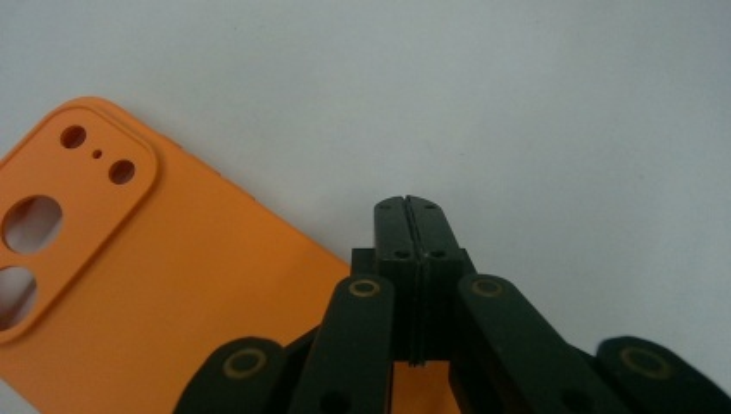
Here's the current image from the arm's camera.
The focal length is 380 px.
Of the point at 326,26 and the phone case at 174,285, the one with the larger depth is the point at 326,26.
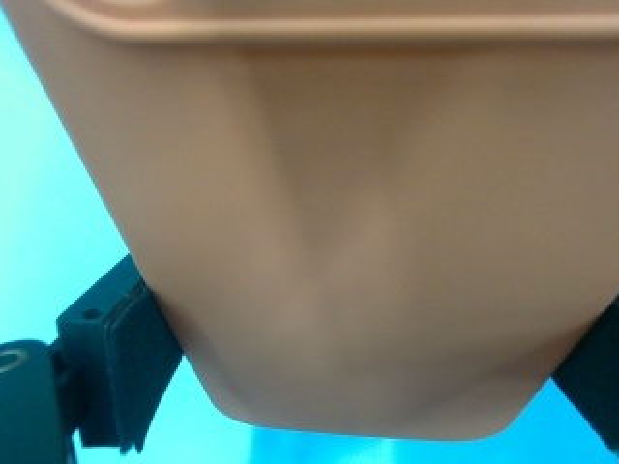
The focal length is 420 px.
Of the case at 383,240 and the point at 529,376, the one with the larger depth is the point at 529,376.
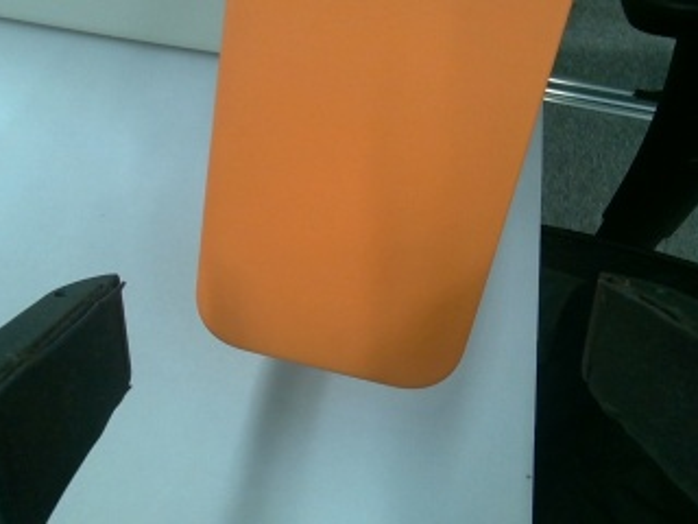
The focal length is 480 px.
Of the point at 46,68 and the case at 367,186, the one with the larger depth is the point at 46,68.
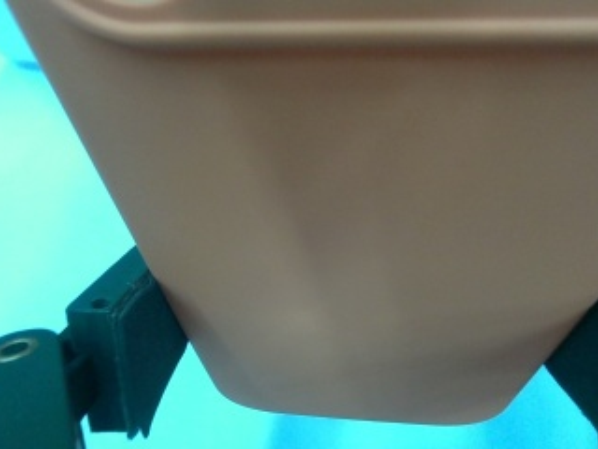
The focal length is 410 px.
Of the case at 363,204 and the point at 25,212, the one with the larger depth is the point at 25,212.
